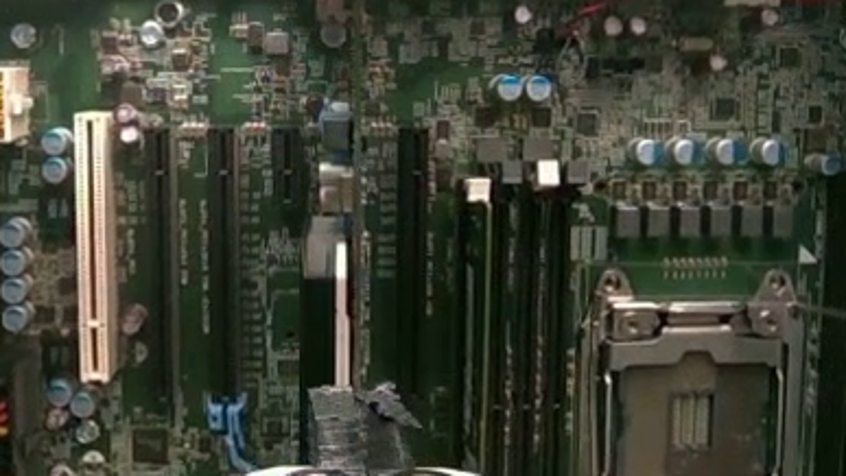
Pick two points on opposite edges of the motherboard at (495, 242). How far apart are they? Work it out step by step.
True size: about 27.7 cm
Edges: (0, 215), (832, 261)
Apparent size = sqrt((832 - 0)^2 + (261 - 215)^2) = 833 px
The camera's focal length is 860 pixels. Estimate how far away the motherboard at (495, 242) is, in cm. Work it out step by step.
Depth = focal length * true size / apparent size = 860 * 27.7 / 833 = 28.6 cm
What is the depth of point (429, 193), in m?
0.282
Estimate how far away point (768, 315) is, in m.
0.282
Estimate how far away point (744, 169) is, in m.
0.283
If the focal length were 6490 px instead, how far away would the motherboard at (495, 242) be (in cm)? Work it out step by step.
Depth = focal length * true size / apparent size = 6490 * 27.7 / 833 = 215.8 cm
